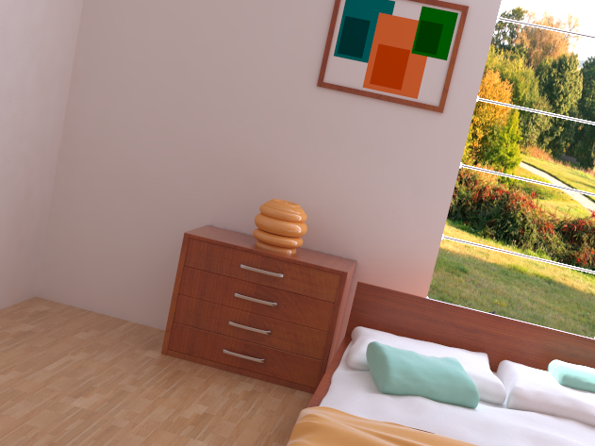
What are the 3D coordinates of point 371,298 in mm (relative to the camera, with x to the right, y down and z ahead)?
(363, 368, 4061)

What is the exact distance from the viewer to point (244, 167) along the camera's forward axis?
437cm

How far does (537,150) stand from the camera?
20.1 feet

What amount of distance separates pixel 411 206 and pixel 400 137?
13.7 inches

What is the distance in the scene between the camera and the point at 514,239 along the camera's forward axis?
6212mm

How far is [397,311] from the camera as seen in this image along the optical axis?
4.05 metres

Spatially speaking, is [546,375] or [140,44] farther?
[140,44]

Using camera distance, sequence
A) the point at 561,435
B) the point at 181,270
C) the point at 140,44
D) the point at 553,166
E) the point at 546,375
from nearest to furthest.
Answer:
1. the point at 561,435
2. the point at 546,375
3. the point at 181,270
4. the point at 140,44
5. the point at 553,166

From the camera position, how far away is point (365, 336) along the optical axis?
3.76 meters

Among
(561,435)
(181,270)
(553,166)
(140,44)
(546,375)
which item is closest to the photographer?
(561,435)

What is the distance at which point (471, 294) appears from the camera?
6290 mm

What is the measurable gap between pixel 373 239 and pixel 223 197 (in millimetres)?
821

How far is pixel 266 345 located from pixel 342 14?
1677mm

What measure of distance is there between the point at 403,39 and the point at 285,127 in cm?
73

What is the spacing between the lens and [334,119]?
4.27 meters

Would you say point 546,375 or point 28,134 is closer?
point 546,375

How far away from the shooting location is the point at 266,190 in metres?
4.36

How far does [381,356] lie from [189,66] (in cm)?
194

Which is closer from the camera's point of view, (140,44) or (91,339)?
(91,339)

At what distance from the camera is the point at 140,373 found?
3.75 metres

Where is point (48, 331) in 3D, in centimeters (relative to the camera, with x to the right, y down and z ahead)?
(-122, 53, 408)

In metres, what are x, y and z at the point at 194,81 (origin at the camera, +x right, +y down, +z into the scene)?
(-0.53, -0.73, 4.38)

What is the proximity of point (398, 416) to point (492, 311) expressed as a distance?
3.48m
